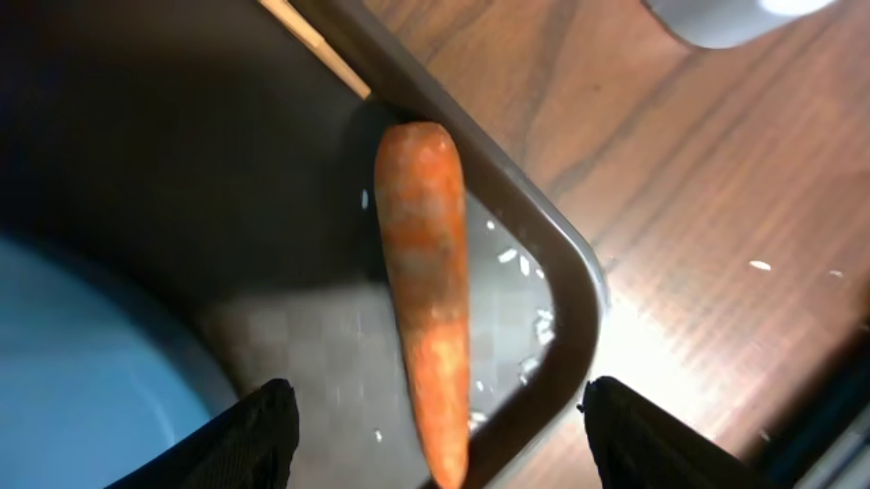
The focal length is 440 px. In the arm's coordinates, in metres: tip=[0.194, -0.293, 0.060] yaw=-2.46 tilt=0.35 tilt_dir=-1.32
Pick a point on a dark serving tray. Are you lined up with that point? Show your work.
Dark serving tray: pixel (578, 277)
Spot straight below the gripper: (414, 336)
Offset right in the image ≈ 0.058 m
Offset up in the image ≈ 0.015 m
Image right, in the arm's axes = (cos(yaw), sin(yaw)) = (cos(-2.46), sin(-2.46)) = (-0.777, -0.630)
Image up, in the arm's axes = (-sin(yaw), cos(yaw)) = (0.630, -0.777)
Move = offset right × image right + offset up × image up = 0.058 × (-0.777, -0.630) + 0.015 × (0.630, -0.777) = (-0.036, -0.048) m
New position = tip + move = (0.194, -0.293) + (-0.036, -0.048) = (0.158, -0.341) m
Length of the move = √((-0.036)² + (-0.048)²) = 0.060 m
Lined up (within 0.02 m)? 0.060 ≥ 0.02, so no
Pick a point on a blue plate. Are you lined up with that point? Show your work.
Blue plate: pixel (82, 381)
Spot straight below the gripper: (414, 336)
Offset right in the image ≈ -0.107 m
Offset up in the image ≈ -0.018 m
Image right, in the arm's axes = (cos(yaw), sin(yaw)) = (cos(-2.46), sin(-2.46)) = (-0.777, -0.630)
Image up, in the arm's axes = (-sin(yaw), cos(yaw)) = (0.630, -0.777)
Move = offset right × image right + offset up × image up = -0.107 × (-0.777, -0.630) + (-0.018) × (0.630, -0.777) = (0.072, 0.081) m
New position = tip + move = (0.194, -0.293) + (0.072, 0.081) = (0.266, -0.212) m
Length of the move = √(0.072² + 0.081²) = 0.108 m
Lined up (within 0.02 m)? 0.108 ≥ 0.02, so no
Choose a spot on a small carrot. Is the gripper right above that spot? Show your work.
Small carrot: pixel (424, 299)
Spot straight below the gripper: (414, 336)
Offset right in the image ≈ 0.002 m
Offset up in the image ≈ 0.012 m
Image right, in the arm's axes = (cos(yaw), sin(yaw)) = (cos(-2.46), sin(-2.46)) = (-0.777, -0.630)
Image up, in the arm's axes = (-sin(yaw), cos(yaw)) = (0.630, -0.777)
Move = offset right × image right + offset up × image up = 0.002 × (-0.777, -0.630) + 0.012 × (0.630, -0.777) = (0.006, -0.011) m
New position = tip + move = (0.194, -0.293) + (0.006, -0.011) = (0.200, -0.304) m
Length of the move = √(0.006² + (-0.011)²) = 0.013 m
Lined up (within 0.02 m)? 0.013 < 0.02, so yes
